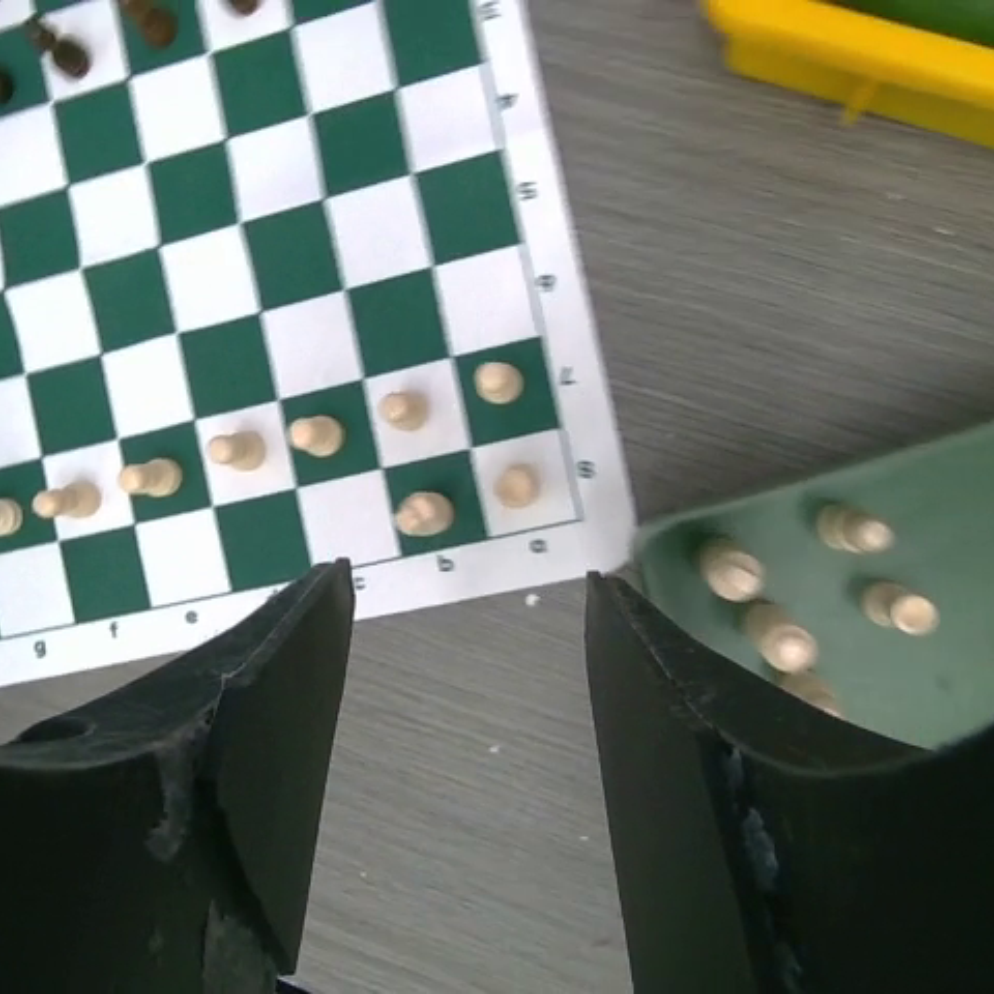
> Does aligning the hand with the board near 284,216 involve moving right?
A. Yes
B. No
B
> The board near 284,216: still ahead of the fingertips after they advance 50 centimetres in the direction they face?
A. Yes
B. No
B
